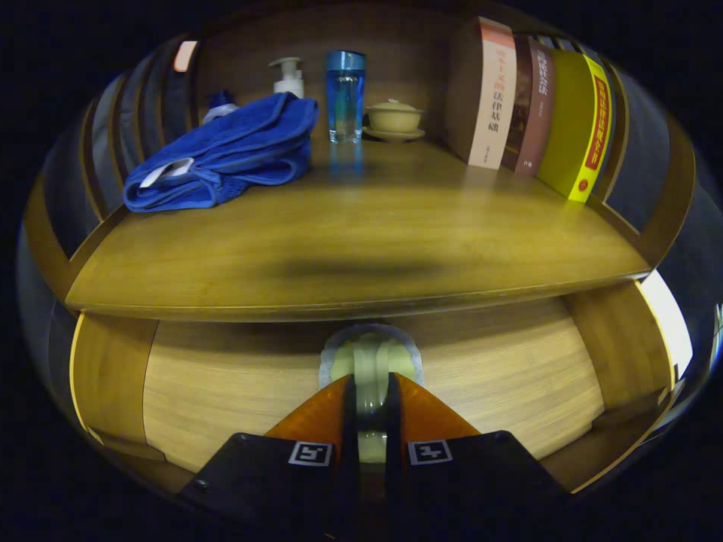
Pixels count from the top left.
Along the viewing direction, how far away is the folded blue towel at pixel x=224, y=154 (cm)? 14.5 cm from the camera.
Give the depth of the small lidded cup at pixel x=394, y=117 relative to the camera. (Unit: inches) Estimated at 10.2 in.
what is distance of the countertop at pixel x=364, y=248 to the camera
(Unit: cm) It's 12.0 cm away.
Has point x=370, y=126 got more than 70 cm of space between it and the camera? No
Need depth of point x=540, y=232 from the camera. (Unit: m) Its depth is about 0.138 m.
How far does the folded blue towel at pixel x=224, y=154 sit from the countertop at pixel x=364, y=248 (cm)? About 14.0 cm.
